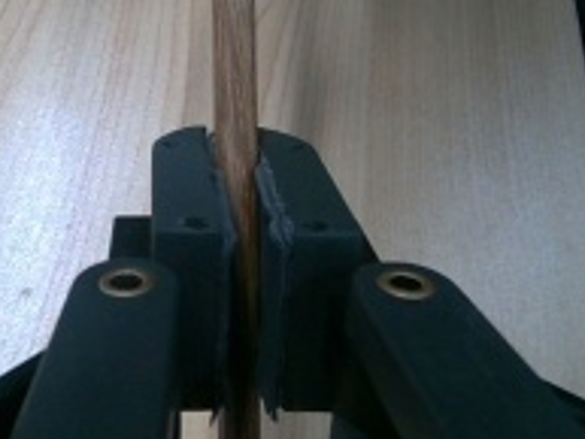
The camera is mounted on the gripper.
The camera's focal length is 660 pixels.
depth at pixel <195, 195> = 8.4 centimetres.
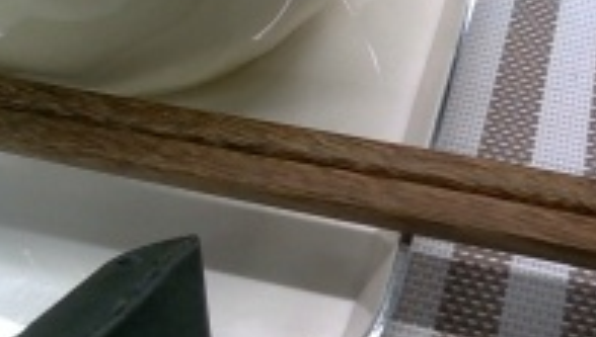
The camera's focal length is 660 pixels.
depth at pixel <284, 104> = 14.7 centimetres.
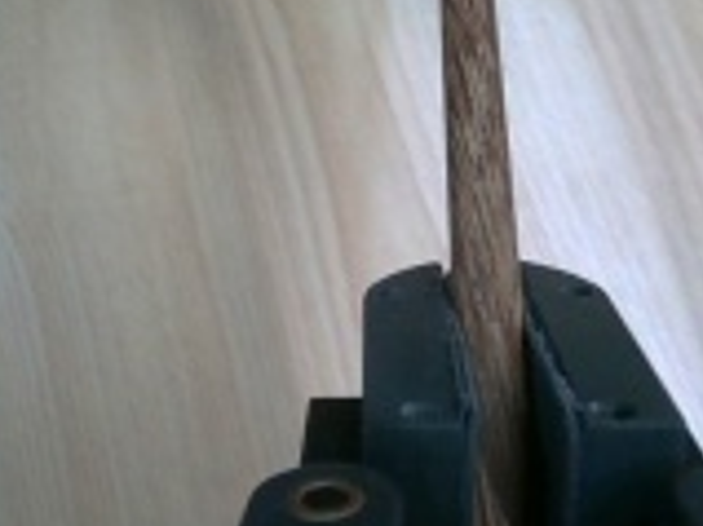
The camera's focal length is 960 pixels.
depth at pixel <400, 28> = 21.9 centimetres.
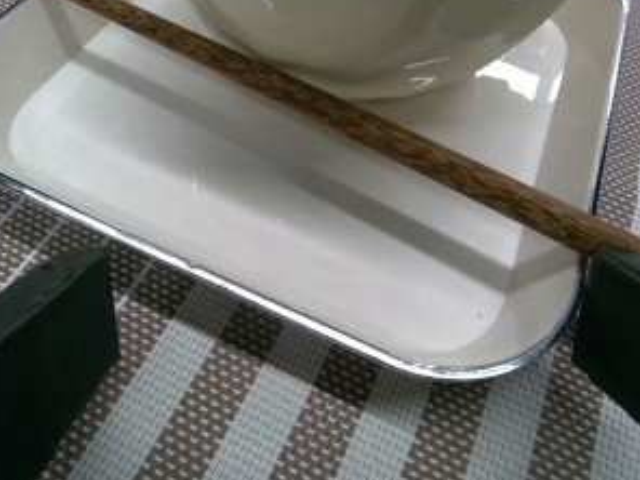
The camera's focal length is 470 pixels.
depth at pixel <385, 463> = 9.2 centimetres.
